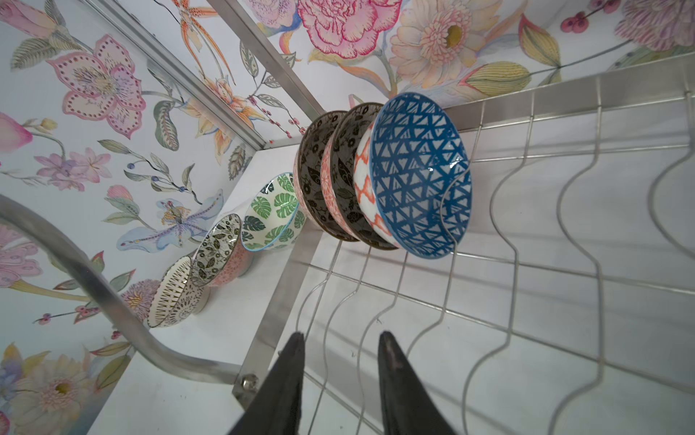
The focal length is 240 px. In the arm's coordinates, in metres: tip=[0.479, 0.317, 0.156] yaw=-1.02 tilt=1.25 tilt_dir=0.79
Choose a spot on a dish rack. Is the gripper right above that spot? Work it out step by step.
Dish rack: pixel (544, 325)
Spot straight below the gripper: (443, 388)
Offset right in the picture ≈ 0.075 m
Offset up in the picture ≈ 0.029 m
Picture right, in the arm's axes = (cos(yaw), sin(yaw)) = (cos(-1.02), sin(-1.02)) = (0.523, -0.852)
Picture up, in the arm's axes = (-sin(yaw), cos(yaw)) = (0.852, 0.523)
Move = offset right * picture right + offset up * picture up = 0.075 * (0.523, -0.852) + 0.029 * (0.852, 0.523) = (0.064, -0.049) m
New position = tip + move = (0.479, 0.317) + (0.064, -0.049) = (0.543, 0.268) m
Distance to move = sqrt(0.064^2 + (-0.049)^2) = 0.081 m
Lined up (within 0.02 m)? 0.081 >= 0.02, so no
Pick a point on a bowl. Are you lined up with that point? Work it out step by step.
Bowl: pixel (273, 219)
Spot straight below the gripper: (443, 388)
Offset right in the picture ≈ -0.215 m
Offset up in the picture ≈ 0.227 m
Picture right, in the arm's axes = (cos(yaw), sin(yaw)) = (cos(-1.02), sin(-1.02)) = (0.523, -0.852)
Picture up, in the arm's axes = (-sin(yaw), cos(yaw)) = (0.852, 0.523)
Move = offset right * picture right + offset up * picture up = -0.215 * (0.523, -0.852) + 0.227 * (0.852, 0.523) = (0.081, 0.302) m
New position = tip + move = (0.479, 0.317) + (0.081, 0.302) = (0.560, 0.619) m
Distance to move = sqrt(0.081^2 + 0.302^2) = 0.313 m
Lined up (within 0.02 m)? 0.313 >= 0.02, so no
